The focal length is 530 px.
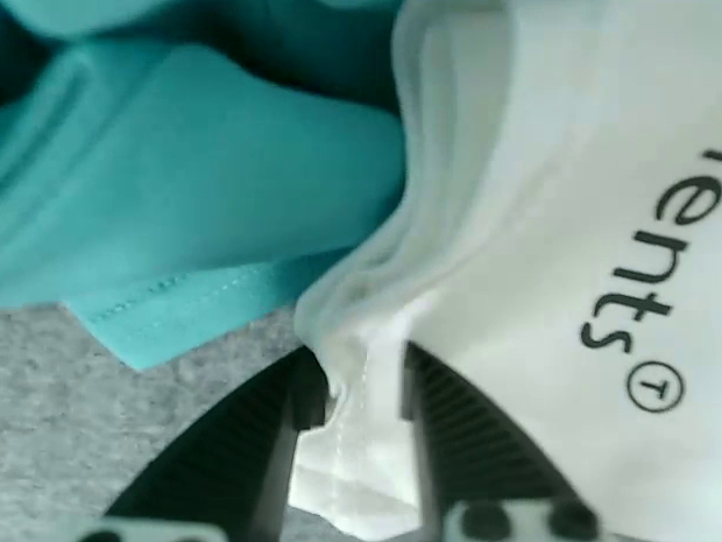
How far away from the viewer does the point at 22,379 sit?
0.543 feet

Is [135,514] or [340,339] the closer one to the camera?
[135,514]

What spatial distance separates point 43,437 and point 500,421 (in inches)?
6.24

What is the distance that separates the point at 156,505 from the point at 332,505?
8.2 cm

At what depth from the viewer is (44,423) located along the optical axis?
0.580 ft

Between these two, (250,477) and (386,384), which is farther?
(386,384)

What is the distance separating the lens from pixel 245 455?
9.6 centimetres

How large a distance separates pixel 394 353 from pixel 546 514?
6.2 cm

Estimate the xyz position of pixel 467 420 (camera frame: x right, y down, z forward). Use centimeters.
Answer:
(2.1, 2.9, 10.5)

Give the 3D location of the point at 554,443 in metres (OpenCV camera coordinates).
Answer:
(0.055, 0.049, 0.154)

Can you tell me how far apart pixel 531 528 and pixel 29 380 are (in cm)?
15.7

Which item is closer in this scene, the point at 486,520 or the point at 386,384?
the point at 486,520

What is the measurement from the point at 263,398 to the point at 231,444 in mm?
15

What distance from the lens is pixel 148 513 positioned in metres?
0.082

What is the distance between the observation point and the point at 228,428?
0.335 ft

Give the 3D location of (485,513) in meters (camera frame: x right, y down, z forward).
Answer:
(0.018, 0.035, 0.077)

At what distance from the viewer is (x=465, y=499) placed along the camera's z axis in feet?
0.277

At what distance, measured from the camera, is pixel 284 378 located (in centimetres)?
11.8

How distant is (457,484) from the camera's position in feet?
0.289

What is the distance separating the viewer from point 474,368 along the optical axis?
142 millimetres
